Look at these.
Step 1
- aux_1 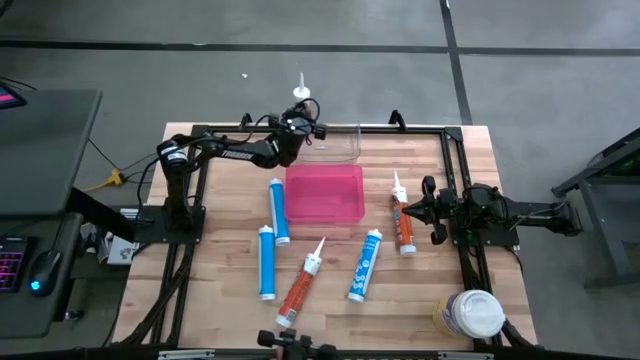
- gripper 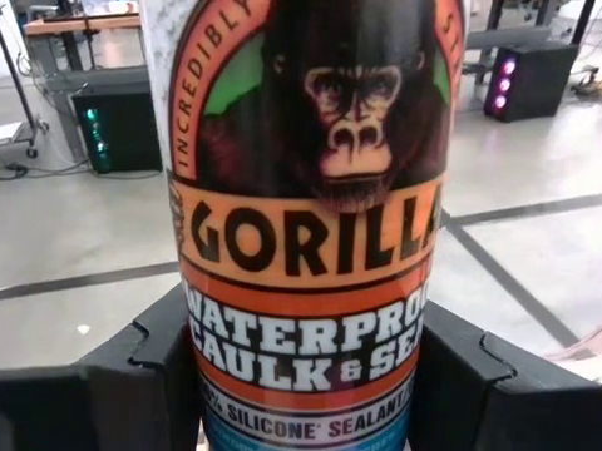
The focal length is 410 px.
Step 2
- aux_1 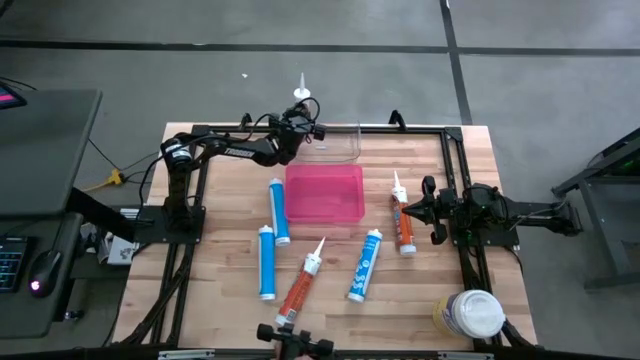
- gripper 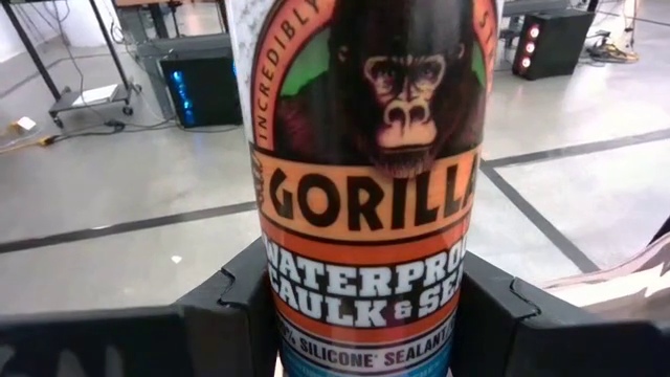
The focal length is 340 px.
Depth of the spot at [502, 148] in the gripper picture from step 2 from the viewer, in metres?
2.04
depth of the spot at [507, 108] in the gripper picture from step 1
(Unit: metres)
2.99
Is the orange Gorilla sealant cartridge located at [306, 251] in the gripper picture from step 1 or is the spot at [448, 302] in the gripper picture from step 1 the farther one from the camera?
spot at [448, 302] in the gripper picture from step 1
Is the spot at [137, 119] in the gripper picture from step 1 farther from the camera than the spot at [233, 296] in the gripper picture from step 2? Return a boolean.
true
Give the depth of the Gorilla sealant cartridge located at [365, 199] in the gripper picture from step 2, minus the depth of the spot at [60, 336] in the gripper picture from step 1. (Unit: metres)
-1.27
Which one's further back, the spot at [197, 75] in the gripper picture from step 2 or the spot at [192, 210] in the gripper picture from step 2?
spot at [197, 75] in the gripper picture from step 2
